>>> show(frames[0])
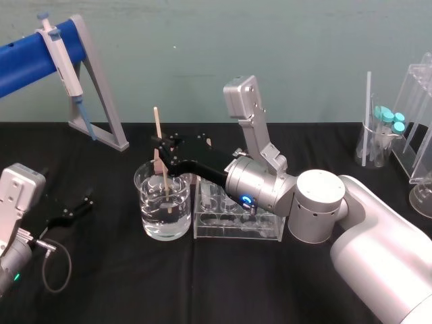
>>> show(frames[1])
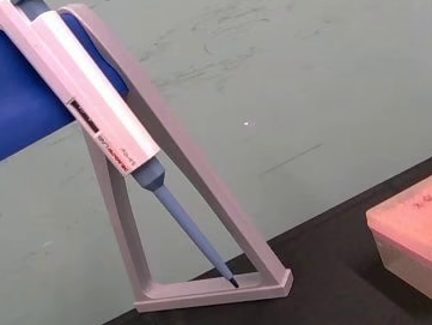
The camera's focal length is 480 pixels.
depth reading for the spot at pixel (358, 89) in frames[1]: 74 centimetres.
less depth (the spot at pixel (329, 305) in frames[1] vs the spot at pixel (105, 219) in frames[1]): The spot at pixel (329, 305) in frames[1].
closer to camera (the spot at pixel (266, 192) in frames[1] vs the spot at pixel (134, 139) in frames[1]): The spot at pixel (134, 139) in frames[1].
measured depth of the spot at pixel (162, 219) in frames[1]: 71 centimetres.
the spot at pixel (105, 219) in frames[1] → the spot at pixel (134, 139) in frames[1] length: 46 centimetres.
